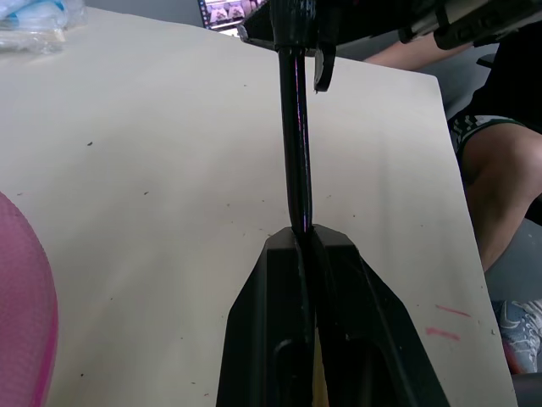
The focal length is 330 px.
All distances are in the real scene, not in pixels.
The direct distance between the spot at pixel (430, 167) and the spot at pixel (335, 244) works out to 30 centimetres.
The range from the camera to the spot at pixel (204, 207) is 26 centimetres.
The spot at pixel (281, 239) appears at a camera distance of 9 centimetres.
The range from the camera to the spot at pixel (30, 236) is 14 centimetres.
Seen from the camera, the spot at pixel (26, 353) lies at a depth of 12 centimetres.
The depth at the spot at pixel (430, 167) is 34 centimetres.
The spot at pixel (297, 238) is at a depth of 9 centimetres.
